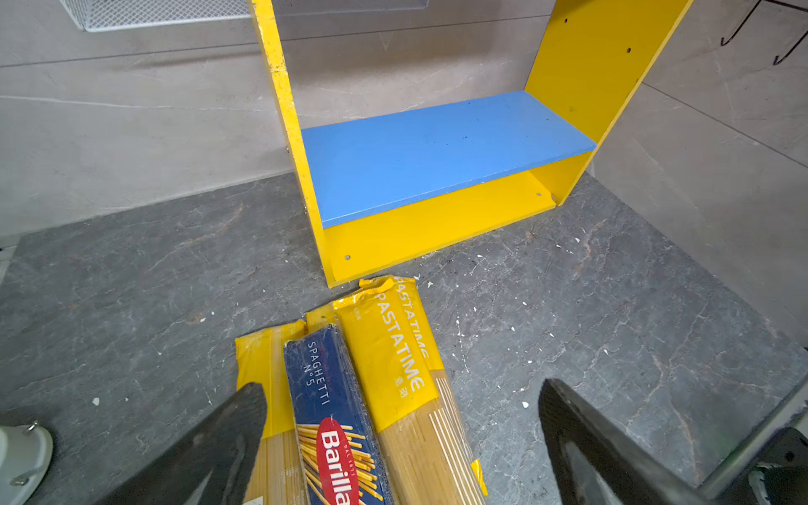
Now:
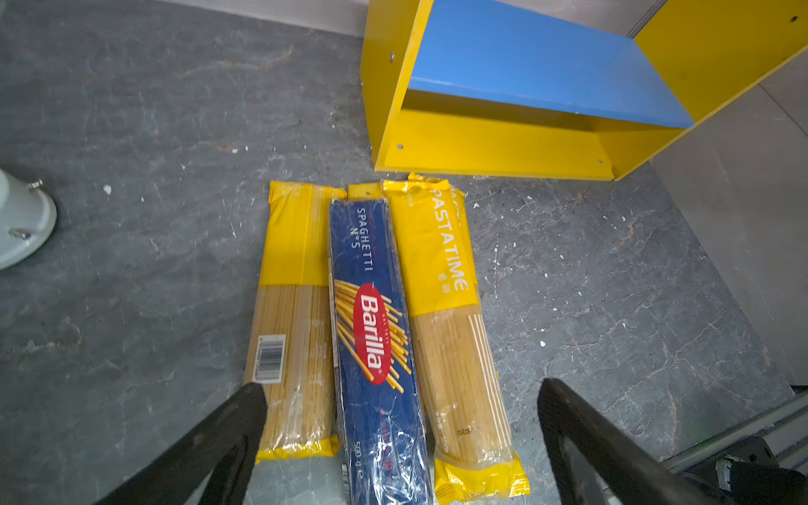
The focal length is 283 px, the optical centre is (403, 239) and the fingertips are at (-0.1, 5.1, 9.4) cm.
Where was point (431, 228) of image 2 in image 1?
[381, 334]
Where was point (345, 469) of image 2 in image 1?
out of view
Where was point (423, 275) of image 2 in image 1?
[382, 385]
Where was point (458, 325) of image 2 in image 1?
[422, 428]
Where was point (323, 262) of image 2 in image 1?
[288, 405]
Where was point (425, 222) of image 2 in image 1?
[375, 330]
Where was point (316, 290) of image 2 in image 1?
[286, 436]
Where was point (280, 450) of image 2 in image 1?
out of view
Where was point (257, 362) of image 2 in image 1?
out of view
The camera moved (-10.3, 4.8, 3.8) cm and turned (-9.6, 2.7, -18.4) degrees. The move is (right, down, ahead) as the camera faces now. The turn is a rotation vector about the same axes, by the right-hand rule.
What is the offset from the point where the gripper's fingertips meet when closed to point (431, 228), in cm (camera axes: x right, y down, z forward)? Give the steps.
Same point in image 1: (381, 334)
Lens distortion: small
Corrected for the turn = (381, 334) rotated by (9.6, -2.7, 18.4) degrees = (348, 271)
Disparity in x = 348 - 431 = -83 px
Pixels from centre = 348 - 403 = -55 px
Depth = (focal length * move right - pixels from centre * move ahead) / disparity = (283 * (-10.3) - (-55) * 3.8) / (-83) = (-2914.9 - (-209)) / (-83) = -2705.9 / (-83) = 32.6 cm
Right of the camera = (x - centre x) * depth / focal length = (431 - 403) * 32.6 / 283 = 3.2 cm
Down from the camera = (y - centre y) * depth / focal length = (228 - 239) * 32.6 / 283 = -1.3 cm
From the fingertips = (right, down, depth) - fingertips = (3.2, -1.3, 32.6) - (-0.1, 5.1, 9.4) = (3.3, -6.4, 23.2) cm
Is that point where the fingertips would close? no
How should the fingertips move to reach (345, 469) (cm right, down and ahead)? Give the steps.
Same point in image 1: out of view, so can't triangulate
Estimated depth ~ 22.8 cm
Right of the camera ~ -4.7 cm
Down from the camera ~ 17.3 cm
From the fingertips = (right, down, depth) - fingertips = (-4.7, 17.3, 22.8) - (-0.1, 5.1, 9.4) = (-4.6, 12.2, 13.4) cm
Is that point where the fingertips would close? no
